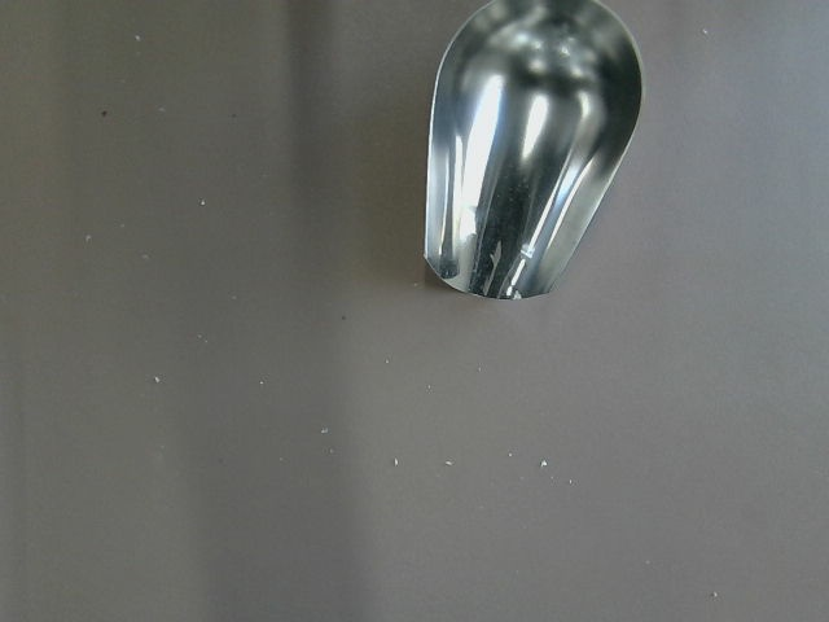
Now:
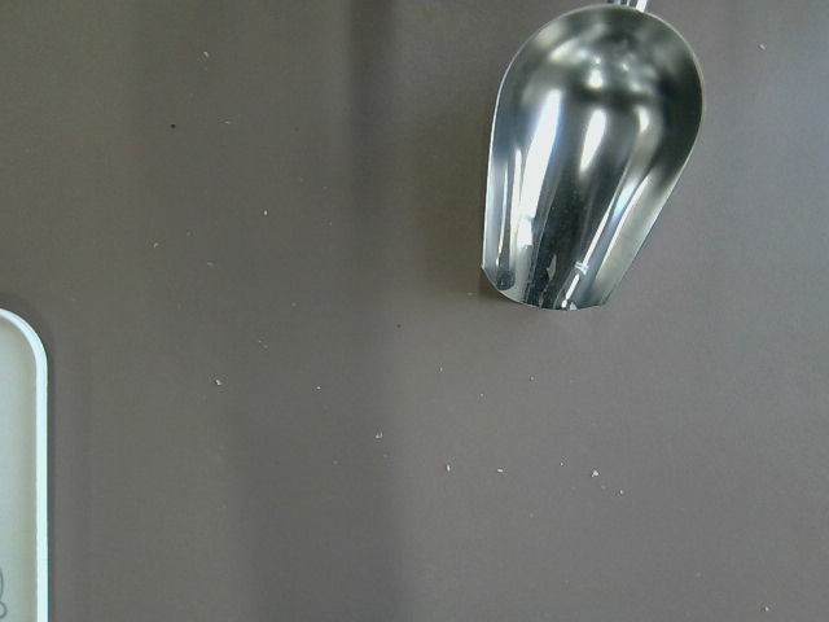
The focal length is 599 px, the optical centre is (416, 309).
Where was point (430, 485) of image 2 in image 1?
[378, 479]
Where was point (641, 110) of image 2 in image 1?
[583, 96]
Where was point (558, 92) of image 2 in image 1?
[499, 77]
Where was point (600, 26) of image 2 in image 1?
[539, 9]
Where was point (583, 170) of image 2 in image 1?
[526, 157]
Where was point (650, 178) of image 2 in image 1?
[593, 164]
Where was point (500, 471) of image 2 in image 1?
[449, 463]
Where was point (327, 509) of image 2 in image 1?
[273, 507]
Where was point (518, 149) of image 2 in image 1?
[459, 135]
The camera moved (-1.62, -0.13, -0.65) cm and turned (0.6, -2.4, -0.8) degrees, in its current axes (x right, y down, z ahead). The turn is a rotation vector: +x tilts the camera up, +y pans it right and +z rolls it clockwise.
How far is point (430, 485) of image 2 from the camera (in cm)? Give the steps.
Match in image 1: (378, 479)
Lens distortion: small
With the camera's turn undone = (378, 479) rotated by (-0.6, 2.4, 0.8) degrees = (401, 485)
Disparity in x = 401 - 430 = -29 px
Pixels from centre = 401 - 416 = -15 px
Depth = (focal length · move right - pixels from centre · move ahead) / disparity = (599 · (-1.62) - (-15) · (-0.65)) / (-29) = (-970.38 - 9.75) / (-29) = -980.13 / (-29) = 33.8 cm
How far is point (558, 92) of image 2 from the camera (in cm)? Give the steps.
Match in image 1: (499, 77)
Lens distortion: small
With the camera's turn undone = (499, 77) rotated by (-0.6, 2.4, 0.8) degrees = (528, 84)
Disparity in x = 528 - 558 = -30 px
Pixels from centre = 528 - 416 = 112 px
Depth = (focal length · move right - pixels from centre · move ahead) / disparity = (599 · (-1.62) - 112 · (-0.65)) / (-30) = (-970.38 - (-72.8)) / (-30) = -897.58 / (-30) = 29.9 cm
